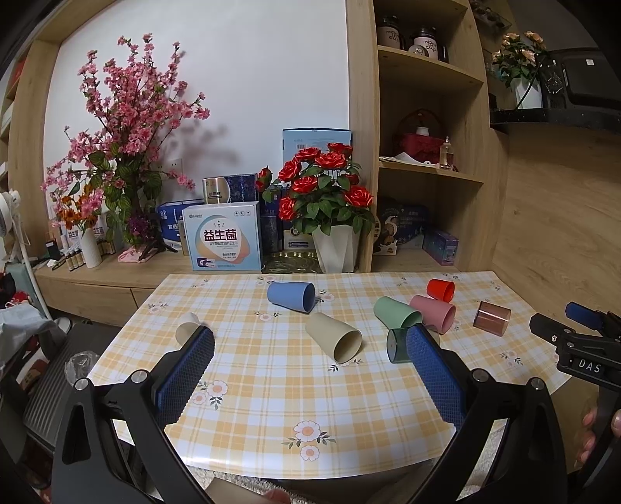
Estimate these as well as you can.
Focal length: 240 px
### Compared with panning left, does panning the camera right carry more or less chance of the pink blossom arrangement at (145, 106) blocking the middle of the view?
Less

### After trading the spots of the beige cup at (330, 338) and the pink blossom arrangement, which way would the beige cup have moved in the picture, right or left?
Left

### Treating the image as a 2D array with row 0 at the bottom, is the beige cup in a lower-numbered row than the pink blossom arrangement?
Yes

### Suppose the gripper picks items starting from the bottom of the frame and working up. Which of the beige cup or the pink blossom arrangement does it pick second?
The pink blossom arrangement

